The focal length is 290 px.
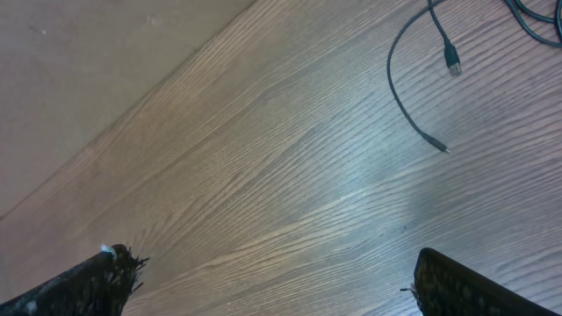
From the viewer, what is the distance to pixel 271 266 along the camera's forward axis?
492 mm

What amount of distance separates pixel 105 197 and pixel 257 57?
0.485 meters

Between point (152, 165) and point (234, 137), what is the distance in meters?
0.211

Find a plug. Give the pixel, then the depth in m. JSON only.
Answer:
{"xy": [452, 64], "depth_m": 0.387}

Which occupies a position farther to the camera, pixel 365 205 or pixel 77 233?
pixel 77 233

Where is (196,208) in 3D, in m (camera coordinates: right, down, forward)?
(-0.161, 0.102, 0.558)

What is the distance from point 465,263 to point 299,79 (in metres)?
0.362

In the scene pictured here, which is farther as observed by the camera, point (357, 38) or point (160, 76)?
point (160, 76)

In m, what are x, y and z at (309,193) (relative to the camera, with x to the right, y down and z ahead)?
(0.051, 0.061, 0.467)

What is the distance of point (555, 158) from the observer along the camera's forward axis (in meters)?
0.344

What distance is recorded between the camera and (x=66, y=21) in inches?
15.47

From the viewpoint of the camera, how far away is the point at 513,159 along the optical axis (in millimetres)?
360

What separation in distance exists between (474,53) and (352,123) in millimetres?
183

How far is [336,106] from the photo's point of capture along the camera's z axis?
45.1 centimetres

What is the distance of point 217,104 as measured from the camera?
542 mm

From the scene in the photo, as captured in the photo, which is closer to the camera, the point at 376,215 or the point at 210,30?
the point at 376,215

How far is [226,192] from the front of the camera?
53.2 centimetres

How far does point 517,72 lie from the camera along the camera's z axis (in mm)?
359
